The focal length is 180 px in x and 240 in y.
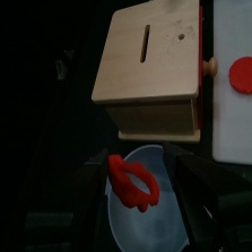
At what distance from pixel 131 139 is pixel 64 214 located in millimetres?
264

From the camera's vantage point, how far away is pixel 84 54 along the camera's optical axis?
498mm

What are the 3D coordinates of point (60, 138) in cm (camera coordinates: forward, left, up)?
(41.4, 15.2, -2.2)

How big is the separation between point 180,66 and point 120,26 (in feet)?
0.434

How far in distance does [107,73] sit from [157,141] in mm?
123

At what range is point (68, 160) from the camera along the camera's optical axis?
380 millimetres

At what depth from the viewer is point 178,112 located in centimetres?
24.6

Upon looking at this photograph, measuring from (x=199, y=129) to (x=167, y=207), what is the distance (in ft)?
0.349

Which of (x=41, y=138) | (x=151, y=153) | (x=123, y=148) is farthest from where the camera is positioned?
(x=41, y=138)

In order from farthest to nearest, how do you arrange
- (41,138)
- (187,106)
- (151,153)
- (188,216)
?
(41,138) > (151,153) > (187,106) > (188,216)

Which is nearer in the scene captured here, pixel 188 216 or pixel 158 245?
pixel 188 216

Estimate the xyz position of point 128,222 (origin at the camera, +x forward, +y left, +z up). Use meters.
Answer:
(0.270, -0.004, -0.110)

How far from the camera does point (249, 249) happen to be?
0.210ft

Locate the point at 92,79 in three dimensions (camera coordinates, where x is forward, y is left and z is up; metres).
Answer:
(0.446, 0.085, 0.087)

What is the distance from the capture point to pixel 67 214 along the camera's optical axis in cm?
7.2

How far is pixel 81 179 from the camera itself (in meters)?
0.096

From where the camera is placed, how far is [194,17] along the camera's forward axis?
9.83 inches

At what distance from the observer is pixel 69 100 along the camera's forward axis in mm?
450

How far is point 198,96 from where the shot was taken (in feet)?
0.820

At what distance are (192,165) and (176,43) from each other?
18.3 centimetres

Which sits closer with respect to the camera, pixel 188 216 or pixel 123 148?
pixel 188 216

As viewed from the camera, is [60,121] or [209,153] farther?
[60,121]

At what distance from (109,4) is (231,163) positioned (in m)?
0.480
